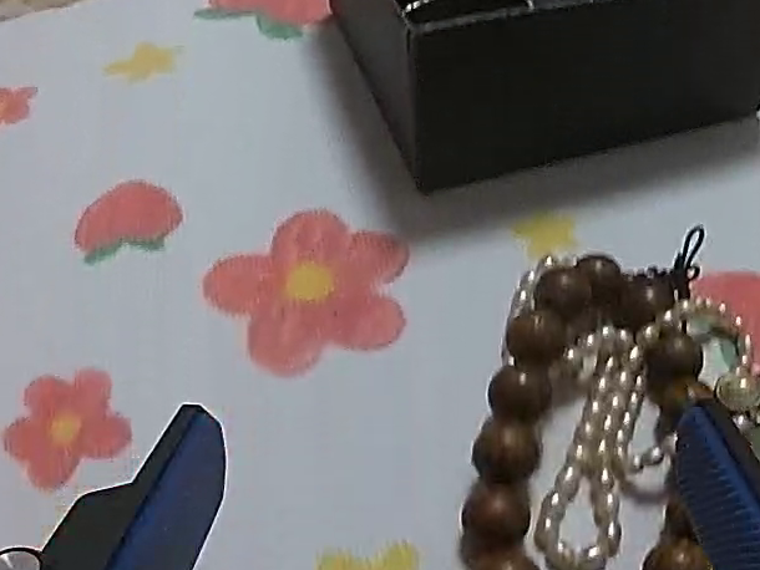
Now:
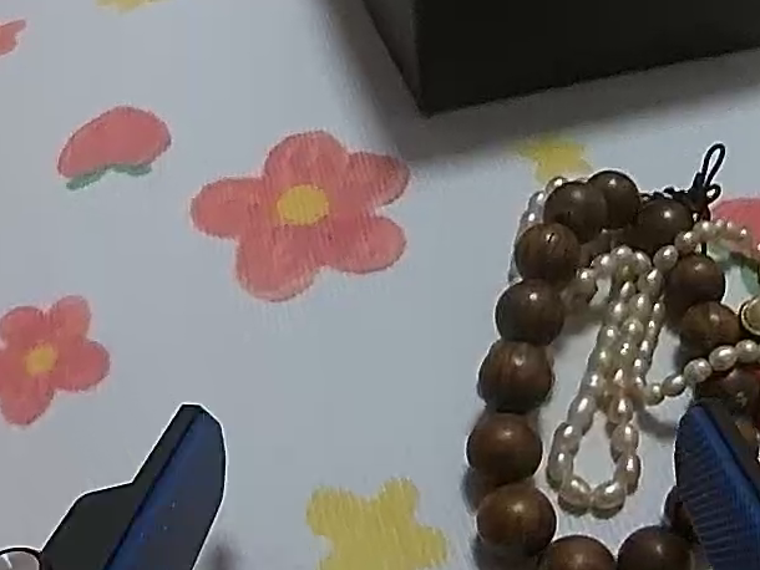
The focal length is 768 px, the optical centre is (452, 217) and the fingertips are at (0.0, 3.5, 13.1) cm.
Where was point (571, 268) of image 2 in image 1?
[557, 350]
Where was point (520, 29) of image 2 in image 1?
[513, 112]
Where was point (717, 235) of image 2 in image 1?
[696, 312]
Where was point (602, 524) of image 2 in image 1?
out of view
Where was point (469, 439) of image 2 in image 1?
[463, 509]
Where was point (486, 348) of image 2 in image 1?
[479, 425]
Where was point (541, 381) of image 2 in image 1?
[529, 454]
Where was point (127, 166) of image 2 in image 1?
[141, 240]
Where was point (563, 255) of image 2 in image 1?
[550, 340]
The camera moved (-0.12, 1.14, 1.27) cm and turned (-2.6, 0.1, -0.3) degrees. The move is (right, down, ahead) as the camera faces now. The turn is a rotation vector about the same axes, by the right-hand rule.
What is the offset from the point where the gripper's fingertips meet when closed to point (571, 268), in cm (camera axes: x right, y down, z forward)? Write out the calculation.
Same point in image 1: (557, 350)
Lens distortion: small
Without the rotation = (557, 350) rotated by (2.6, -0.1, 0.3) degrees = (554, 315)
Shift in y = 315 − 268 = 47 px
Pixels from centre = 315 − 217 = 98 px
Depth = (focal length × move down − pixels from centre × move ahead) ÷ shift = (768 × 1.14 − 98 × 1.27) ÷ 47 = (875.52 − 124.46) ÷ 47 = 751.06 ÷ 47 = 16.0 cm
Right of the camera = (x − centre x) × depth ÷ focal length = (571 − 452) × 16.0 ÷ 768 = 2.5 cm
Down from the camera = (y − centre y) × depth ÷ focal length = (268 − 217) × 16.0 ÷ 768 = 1.1 cm
From the fingertips = (right, down, depth) − fingertips = (2.5, 1.1, 16.0) − (0.0, 3.5, 13.1) = (2.5, -2.4, 2.9) cm
Is that point where the fingertips would close? no
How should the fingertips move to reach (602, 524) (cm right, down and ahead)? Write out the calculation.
Same point in image 1: out of view, so can't triangulate
Depth ≈ 13.4 cm
Right of the camera ≈ 2.8 cm
Down from the camera ≈ 5.8 cm
From the fingertips = (right, down, depth) − fingertips = (2.8, 5.8, 13.4) − (0.0, 3.5, 13.1) = (2.8, 2.3, 0.3) cm
Is that point where the fingertips would close? no
